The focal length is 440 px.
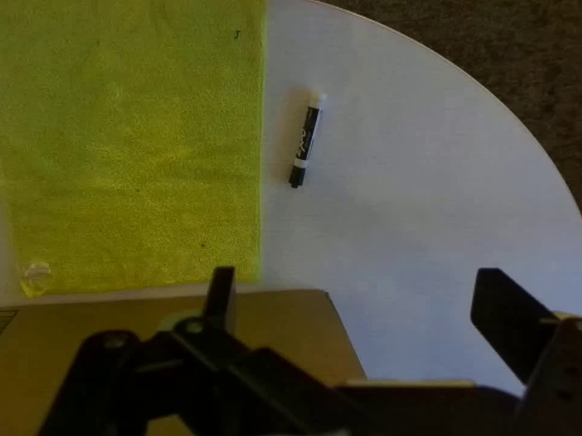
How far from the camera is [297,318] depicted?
22.49 inches

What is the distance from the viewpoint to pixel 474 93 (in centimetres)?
55.8

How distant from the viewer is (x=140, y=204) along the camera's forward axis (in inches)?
22.09

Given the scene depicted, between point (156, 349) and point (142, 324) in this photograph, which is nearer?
point (156, 349)

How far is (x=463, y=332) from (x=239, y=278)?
0.36m

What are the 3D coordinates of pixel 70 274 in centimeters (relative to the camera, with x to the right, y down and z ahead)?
(-29.6, 7.5, 58.3)

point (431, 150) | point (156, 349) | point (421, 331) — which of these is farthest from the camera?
point (421, 331)

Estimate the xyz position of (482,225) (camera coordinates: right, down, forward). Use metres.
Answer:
(0.264, 0.011, 0.628)

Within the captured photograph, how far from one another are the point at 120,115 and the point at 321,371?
0.37 metres

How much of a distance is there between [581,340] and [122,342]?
0.367ft

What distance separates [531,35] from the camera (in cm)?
128.6

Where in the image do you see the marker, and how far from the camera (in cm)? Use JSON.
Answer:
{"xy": [307, 139], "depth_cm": 54.7}

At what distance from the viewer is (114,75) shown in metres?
0.50

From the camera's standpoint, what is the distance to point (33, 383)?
451 mm

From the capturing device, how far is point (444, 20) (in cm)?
125.4

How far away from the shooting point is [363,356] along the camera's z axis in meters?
0.69

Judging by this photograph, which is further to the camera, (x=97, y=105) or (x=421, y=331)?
(x=421, y=331)

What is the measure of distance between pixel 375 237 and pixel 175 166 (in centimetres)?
28.6

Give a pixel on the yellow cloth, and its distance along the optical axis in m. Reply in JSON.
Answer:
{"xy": [137, 132], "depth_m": 0.528}

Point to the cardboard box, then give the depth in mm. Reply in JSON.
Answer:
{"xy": [294, 330], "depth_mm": 545}

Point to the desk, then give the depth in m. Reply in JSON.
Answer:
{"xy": [428, 200], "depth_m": 0.608}
